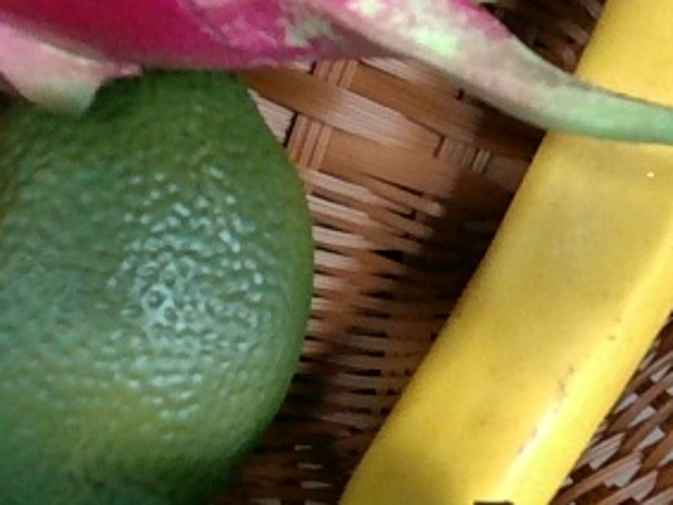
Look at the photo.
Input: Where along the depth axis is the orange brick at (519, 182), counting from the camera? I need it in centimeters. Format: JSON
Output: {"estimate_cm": null}
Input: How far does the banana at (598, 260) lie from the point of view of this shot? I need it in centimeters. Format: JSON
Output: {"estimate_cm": 16.5}
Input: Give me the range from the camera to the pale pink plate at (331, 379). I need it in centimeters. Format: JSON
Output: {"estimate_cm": null}
